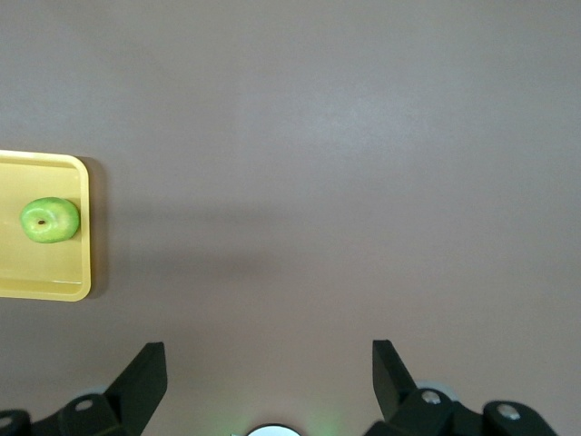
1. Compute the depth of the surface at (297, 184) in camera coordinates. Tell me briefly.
Around 62.6cm.
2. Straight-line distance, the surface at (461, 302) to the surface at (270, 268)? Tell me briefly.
About 37.0cm, straight-line.
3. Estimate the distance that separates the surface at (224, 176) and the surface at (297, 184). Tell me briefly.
That's roughly 12.9cm.
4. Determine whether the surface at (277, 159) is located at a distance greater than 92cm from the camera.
no
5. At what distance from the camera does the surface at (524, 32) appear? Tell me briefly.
58.0cm, roughly.
